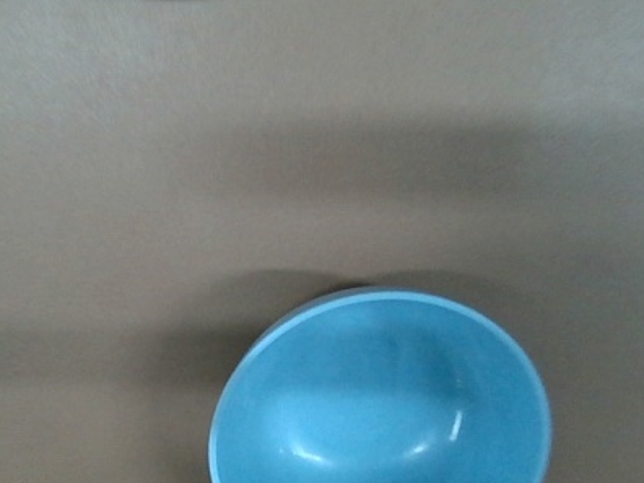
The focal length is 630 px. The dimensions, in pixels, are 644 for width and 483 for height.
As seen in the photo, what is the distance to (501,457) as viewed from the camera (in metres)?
0.272

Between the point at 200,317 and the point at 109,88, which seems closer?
the point at 109,88

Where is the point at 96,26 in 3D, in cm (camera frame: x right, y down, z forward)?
(-9.2, -8.8, 25.5)

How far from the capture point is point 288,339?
11.10 inches

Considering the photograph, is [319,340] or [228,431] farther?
[319,340]

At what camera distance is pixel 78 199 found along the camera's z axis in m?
0.269

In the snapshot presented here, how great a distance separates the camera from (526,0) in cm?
27.2

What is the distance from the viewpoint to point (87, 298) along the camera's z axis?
0.915 feet

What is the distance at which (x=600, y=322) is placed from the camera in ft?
1.008

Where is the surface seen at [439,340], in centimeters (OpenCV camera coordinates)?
(5.1, 4.4, 28.2)

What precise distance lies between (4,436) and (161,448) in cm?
7.8

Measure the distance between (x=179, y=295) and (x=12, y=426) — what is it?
0.109m

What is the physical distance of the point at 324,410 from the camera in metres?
0.295

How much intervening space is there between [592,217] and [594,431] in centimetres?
10.9

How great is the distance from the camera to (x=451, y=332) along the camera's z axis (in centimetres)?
27.2

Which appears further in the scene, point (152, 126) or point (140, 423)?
point (140, 423)

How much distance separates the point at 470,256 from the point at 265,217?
9.4 centimetres

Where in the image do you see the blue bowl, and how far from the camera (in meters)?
(379, 436), 0.299 meters
